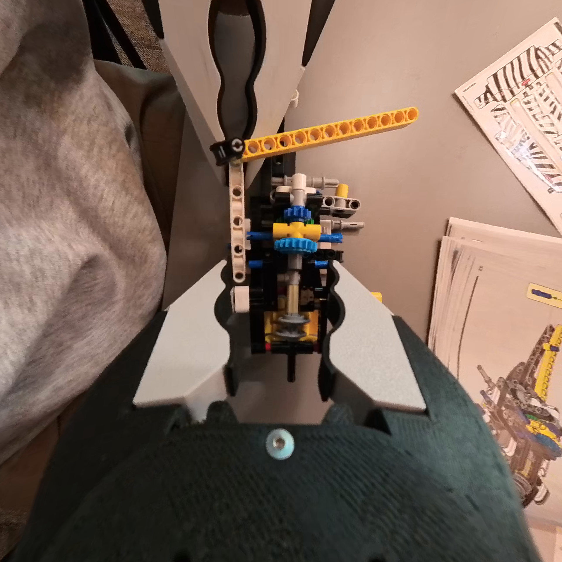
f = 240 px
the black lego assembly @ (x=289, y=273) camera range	127 mm.
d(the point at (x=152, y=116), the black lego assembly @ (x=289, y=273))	210 mm.
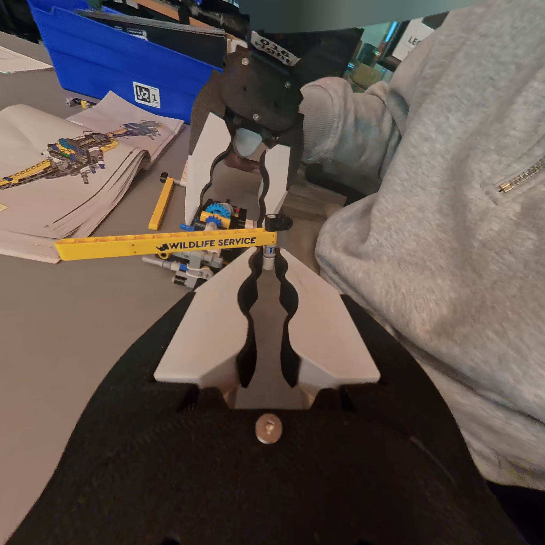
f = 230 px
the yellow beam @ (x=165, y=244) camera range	114 mm.
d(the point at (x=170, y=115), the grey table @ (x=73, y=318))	432 mm.
